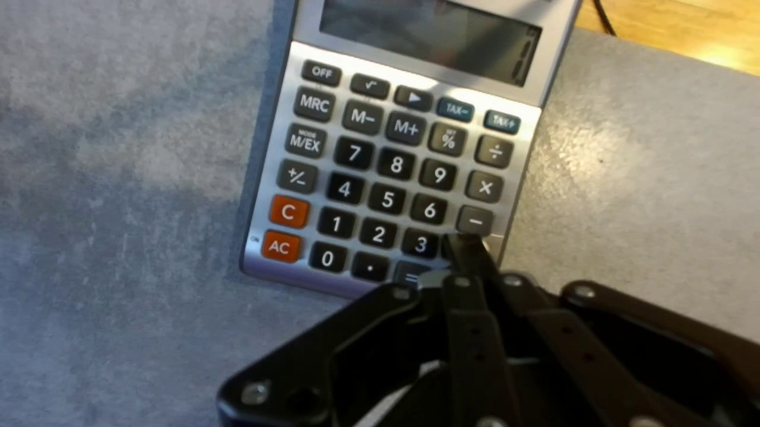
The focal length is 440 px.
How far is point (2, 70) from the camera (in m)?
0.174
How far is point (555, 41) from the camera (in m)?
0.167
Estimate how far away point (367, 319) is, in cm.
10.8
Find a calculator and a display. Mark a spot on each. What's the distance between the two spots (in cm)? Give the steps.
Calculator: at (418, 76), depth ≈ 16.9 cm
Display: at (481, 43), depth ≈ 16.8 cm
Offset across the image ≈ 2.7 cm
Depth offset = 16.9 − 16.8 = 0.1 cm
Distance = √(offset across the image² + depth offset²) = √(2.7² + 0.1²) = 2.7 cm
